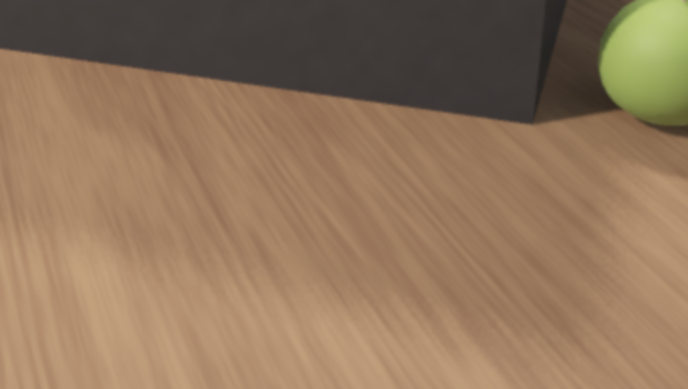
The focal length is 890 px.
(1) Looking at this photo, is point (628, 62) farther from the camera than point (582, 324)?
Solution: yes
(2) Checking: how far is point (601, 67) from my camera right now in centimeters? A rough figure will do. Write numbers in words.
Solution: forty-four centimetres
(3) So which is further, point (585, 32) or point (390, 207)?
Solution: point (585, 32)
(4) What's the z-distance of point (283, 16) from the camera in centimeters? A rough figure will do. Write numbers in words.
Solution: forty-six centimetres
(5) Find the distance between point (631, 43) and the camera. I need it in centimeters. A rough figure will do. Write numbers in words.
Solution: forty-two centimetres
